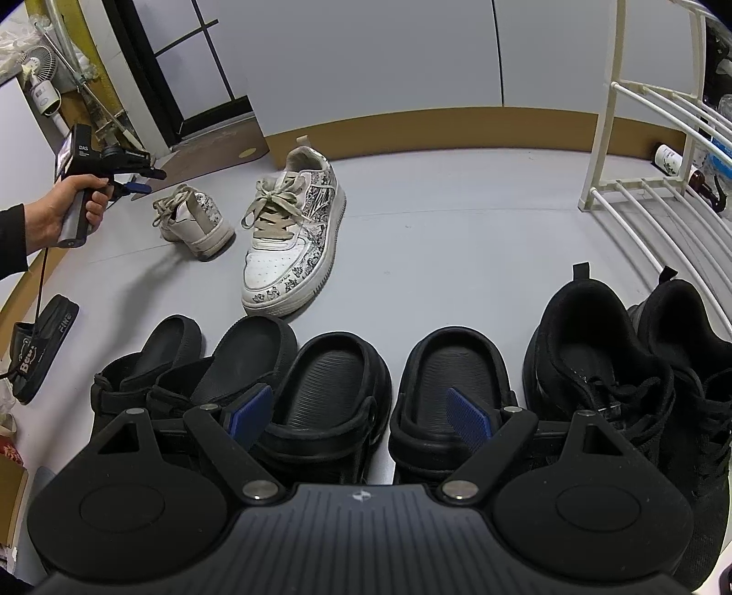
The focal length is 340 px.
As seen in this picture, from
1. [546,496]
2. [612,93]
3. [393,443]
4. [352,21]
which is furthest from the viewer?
[352,21]

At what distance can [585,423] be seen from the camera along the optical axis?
78mm

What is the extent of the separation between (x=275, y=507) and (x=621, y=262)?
19.50 inches

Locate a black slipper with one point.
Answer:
[41,348]

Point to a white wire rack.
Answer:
(641, 193)

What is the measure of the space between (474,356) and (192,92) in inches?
55.11

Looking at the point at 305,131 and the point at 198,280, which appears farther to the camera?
the point at 305,131

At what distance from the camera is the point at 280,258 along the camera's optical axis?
41.5 cm

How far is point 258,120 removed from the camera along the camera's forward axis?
24.18 inches

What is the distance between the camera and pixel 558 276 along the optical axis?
376mm

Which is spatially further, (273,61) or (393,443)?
(273,61)

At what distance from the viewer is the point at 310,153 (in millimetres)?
500

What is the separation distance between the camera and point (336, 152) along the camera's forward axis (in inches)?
26.32

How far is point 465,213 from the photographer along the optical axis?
0.485 m

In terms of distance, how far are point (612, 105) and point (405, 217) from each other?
0.366 meters

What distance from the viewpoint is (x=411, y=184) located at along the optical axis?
56.5 centimetres

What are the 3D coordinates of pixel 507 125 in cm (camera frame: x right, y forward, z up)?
(28.3, 55.0, 36.3)

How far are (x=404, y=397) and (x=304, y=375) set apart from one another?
0.105 meters

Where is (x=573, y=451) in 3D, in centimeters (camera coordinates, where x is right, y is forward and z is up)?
(5.1, 6.5, -3.4)
